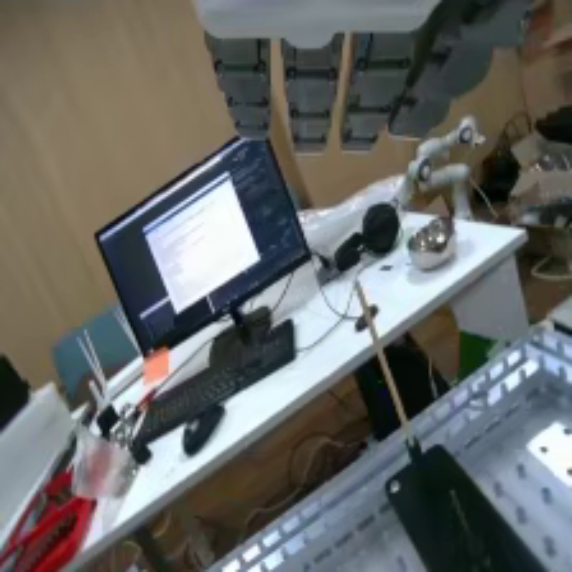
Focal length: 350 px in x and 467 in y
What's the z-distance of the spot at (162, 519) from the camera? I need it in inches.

It's about 74.2 inches away.

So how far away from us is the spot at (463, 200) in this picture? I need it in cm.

The camera is 256.8 centimeters from the spot at (463, 200).

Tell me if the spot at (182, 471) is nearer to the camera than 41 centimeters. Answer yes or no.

No.

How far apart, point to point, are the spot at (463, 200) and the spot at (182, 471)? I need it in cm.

Close to 251.0 centimeters.

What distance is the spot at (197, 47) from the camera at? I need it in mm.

Close to 2496 millimeters.

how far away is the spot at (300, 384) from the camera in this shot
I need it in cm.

72.1 centimeters, roughly.

